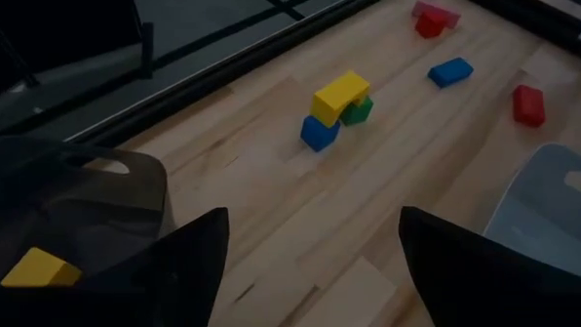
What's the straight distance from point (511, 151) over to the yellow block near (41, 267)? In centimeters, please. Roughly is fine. 49 cm
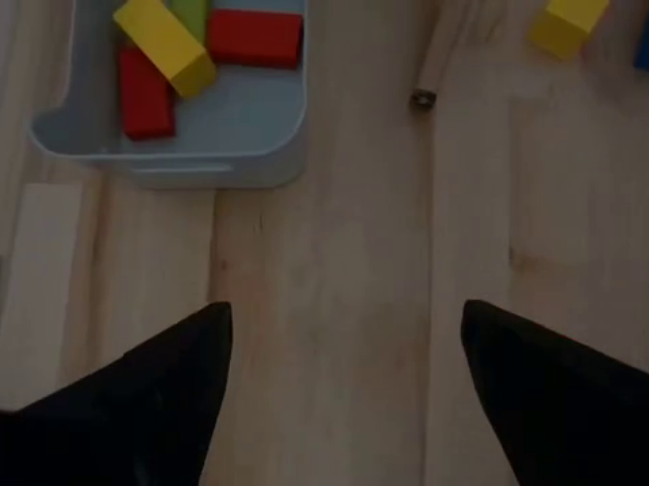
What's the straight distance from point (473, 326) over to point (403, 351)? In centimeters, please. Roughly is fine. 17 cm
